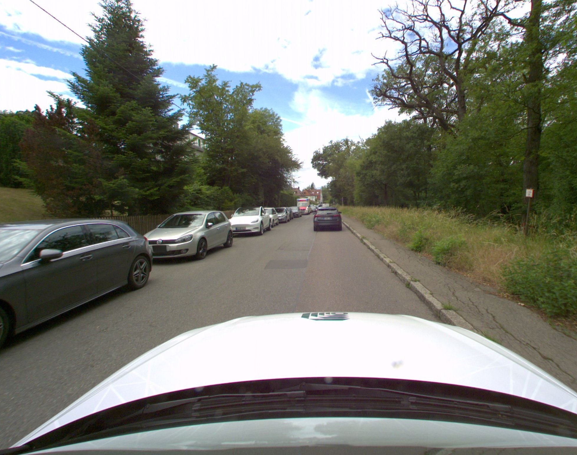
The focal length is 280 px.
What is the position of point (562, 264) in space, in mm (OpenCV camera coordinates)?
(3575, 485, 3378)

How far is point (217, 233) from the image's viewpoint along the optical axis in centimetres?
1033

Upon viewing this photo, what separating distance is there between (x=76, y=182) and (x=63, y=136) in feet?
5.31

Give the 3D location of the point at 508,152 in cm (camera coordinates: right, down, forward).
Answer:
(1424, -477, 1660)

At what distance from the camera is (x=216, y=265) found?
7.92m

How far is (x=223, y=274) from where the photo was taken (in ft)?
22.4

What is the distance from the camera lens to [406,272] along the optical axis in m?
5.68

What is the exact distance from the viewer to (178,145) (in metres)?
12.6

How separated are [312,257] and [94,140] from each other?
990 cm

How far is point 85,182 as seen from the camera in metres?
11.0

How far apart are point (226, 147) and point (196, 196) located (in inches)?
234

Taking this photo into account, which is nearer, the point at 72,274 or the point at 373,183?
the point at 72,274

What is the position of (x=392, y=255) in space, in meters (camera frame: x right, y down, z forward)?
(2.83, 0.75, 7.49)

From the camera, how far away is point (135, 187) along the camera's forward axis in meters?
11.7

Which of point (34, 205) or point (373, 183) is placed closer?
point (34, 205)

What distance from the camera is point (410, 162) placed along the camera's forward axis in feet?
66.8

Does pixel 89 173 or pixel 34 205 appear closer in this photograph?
pixel 89 173

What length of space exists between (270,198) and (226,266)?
32980 millimetres

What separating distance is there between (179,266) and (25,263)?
13.8ft

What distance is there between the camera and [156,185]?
13031 millimetres

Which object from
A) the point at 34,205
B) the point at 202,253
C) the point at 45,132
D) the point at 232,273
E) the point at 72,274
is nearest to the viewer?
the point at 72,274

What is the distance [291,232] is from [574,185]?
12.2 metres

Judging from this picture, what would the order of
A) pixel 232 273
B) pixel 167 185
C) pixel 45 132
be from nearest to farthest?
pixel 232 273 < pixel 45 132 < pixel 167 185
